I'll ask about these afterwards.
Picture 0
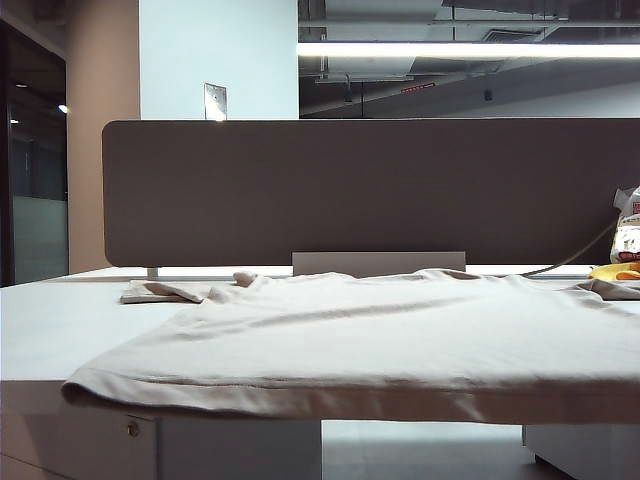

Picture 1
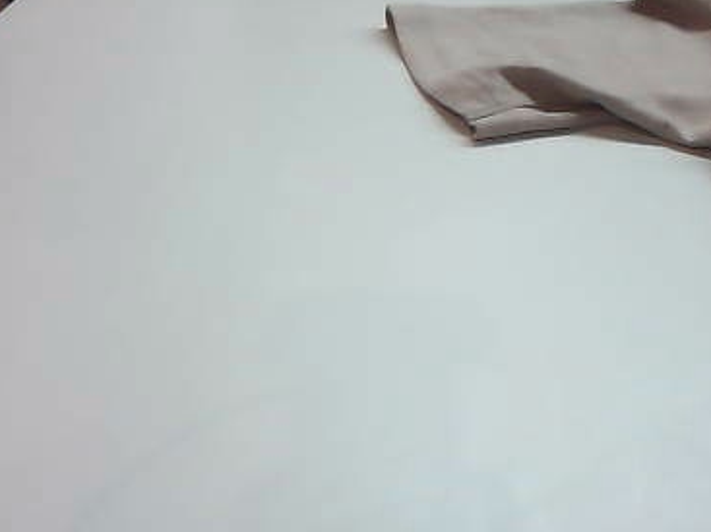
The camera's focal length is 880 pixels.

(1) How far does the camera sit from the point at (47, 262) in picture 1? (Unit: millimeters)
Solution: 369 mm
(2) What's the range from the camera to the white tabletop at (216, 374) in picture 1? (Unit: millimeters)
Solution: 308 mm
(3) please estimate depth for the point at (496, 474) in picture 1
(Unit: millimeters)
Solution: 264 mm
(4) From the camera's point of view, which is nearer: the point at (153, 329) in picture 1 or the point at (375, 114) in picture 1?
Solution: the point at (153, 329) in picture 1
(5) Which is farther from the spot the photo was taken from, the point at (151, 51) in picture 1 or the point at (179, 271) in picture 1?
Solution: the point at (151, 51) in picture 1
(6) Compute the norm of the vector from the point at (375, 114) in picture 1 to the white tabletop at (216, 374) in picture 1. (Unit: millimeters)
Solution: 203 mm
